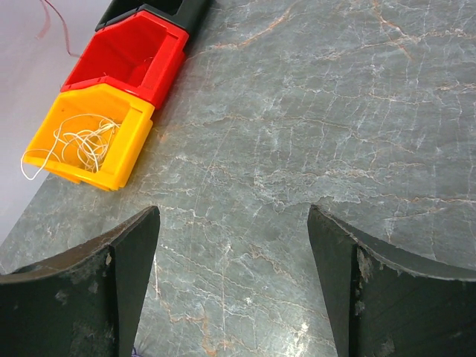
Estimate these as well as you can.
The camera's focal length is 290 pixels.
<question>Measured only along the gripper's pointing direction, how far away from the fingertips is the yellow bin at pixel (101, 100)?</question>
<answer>0.248 meters</answer>
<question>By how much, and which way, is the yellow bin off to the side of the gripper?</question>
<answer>left 0.175 meters</answer>
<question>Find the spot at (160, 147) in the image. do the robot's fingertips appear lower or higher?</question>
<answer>lower</answer>
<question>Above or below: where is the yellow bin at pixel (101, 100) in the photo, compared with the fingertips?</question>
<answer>above</answer>
